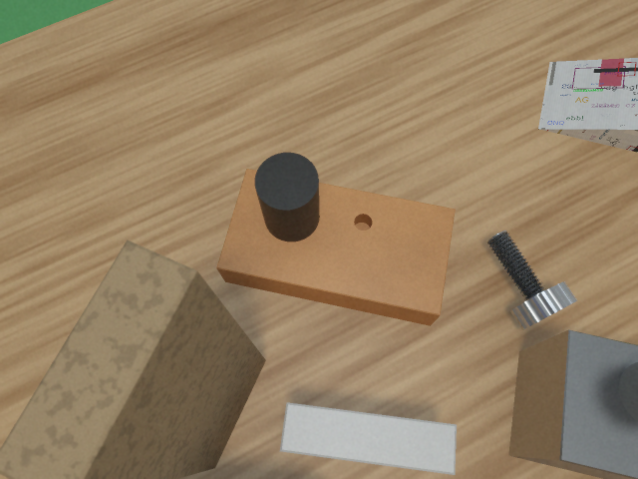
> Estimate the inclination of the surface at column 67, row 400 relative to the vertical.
about 90°
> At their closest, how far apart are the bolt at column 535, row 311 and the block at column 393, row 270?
about 2 cm
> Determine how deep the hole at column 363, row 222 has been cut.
about 1 cm
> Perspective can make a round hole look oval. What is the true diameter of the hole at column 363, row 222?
about 1 cm
